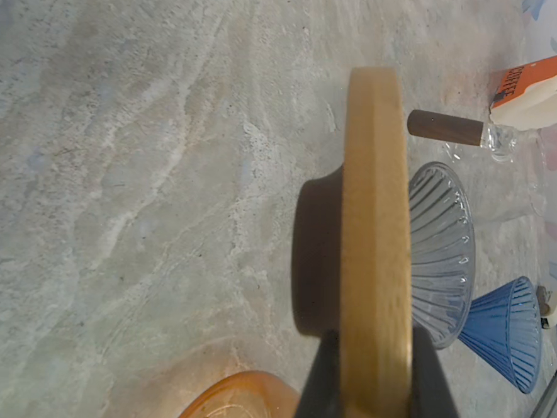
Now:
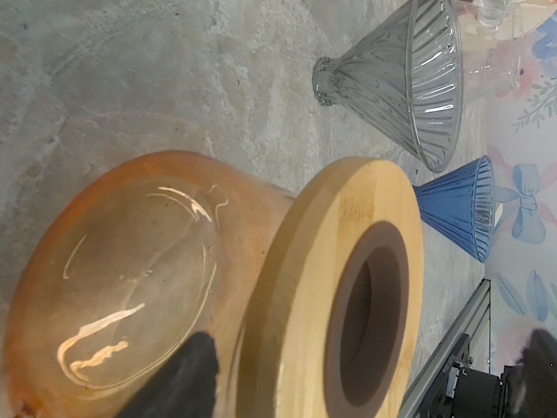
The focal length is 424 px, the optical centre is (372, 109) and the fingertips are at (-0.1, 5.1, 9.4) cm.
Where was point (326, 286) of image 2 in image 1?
out of view
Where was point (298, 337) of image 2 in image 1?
out of view
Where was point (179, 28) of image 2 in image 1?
[202, 265]
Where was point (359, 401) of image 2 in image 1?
out of view
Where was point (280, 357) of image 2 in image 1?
out of view
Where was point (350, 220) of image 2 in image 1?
out of view
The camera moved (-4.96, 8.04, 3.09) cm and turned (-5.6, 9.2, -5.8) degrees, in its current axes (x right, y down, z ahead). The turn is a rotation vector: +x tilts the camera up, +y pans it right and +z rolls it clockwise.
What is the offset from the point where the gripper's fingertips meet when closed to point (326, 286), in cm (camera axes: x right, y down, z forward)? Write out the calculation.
Match in image 1: out of view, so can't triangulate
Depth ≈ 11.3 cm
Right of the camera ≈ -1.2 cm
Down from the camera ≈ 4.4 cm
Offset = (right, down, depth) − fingertips = (-1.2, 4.4, 11.3) − (-0.1, 5.1, 9.4) = (-1.1, -0.7, 1.9) cm
Between the fingers? no
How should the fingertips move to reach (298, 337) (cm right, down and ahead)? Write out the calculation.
Match in image 1: out of view, so can't triangulate
Depth ≈ 10.2 cm
Right of the camera ≈ -1.8 cm
Down from the camera ≈ 5.1 cm
Offset = (right, down, depth) − fingertips = (-1.8, 5.1, 10.2) − (-0.1, 5.1, 9.4) = (-1.7, 0.0, 0.8) cm
Between the fingers? maybe
